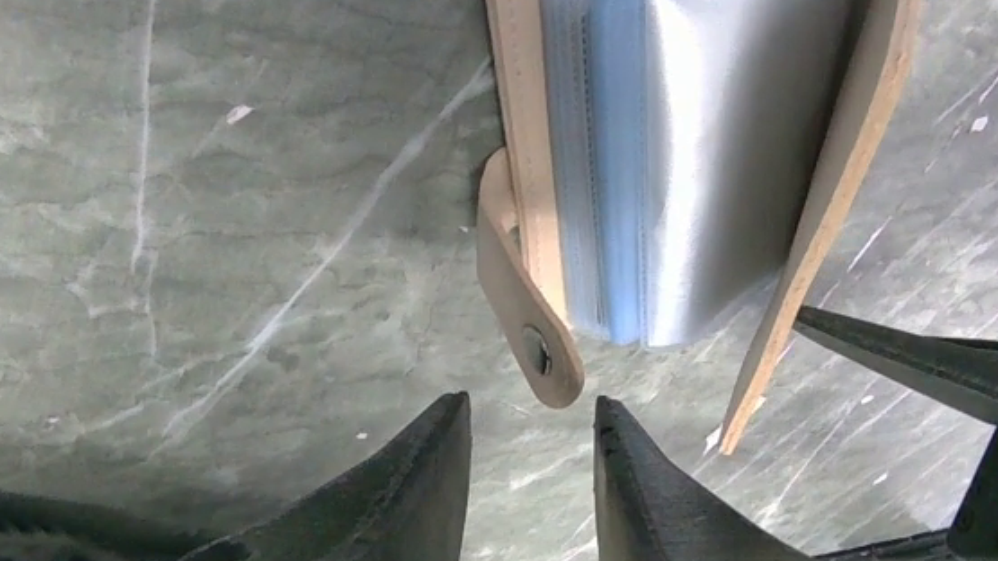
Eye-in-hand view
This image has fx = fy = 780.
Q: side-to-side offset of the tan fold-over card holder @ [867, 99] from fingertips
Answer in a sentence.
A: The left/right gap between the gripper fingers and the tan fold-over card holder @ [867, 99] measures 6.6 centimeters to the right.
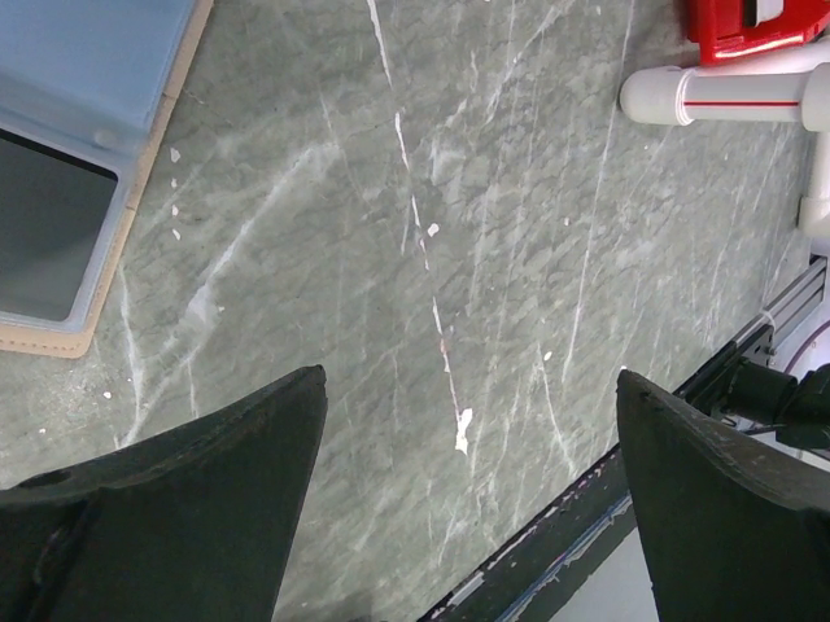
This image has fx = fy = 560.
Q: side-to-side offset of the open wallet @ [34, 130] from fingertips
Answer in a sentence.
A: The left/right gap between the gripper fingers and the open wallet @ [34, 130] measures 13.7 centimeters to the left.
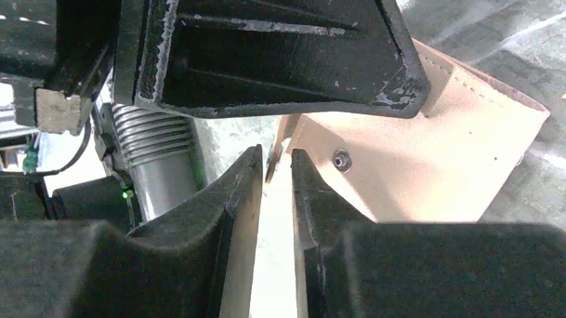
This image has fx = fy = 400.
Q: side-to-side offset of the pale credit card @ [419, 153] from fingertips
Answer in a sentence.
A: The left/right gap between the gripper fingers and the pale credit card @ [419, 153] measures 4.7 centimeters to the right.
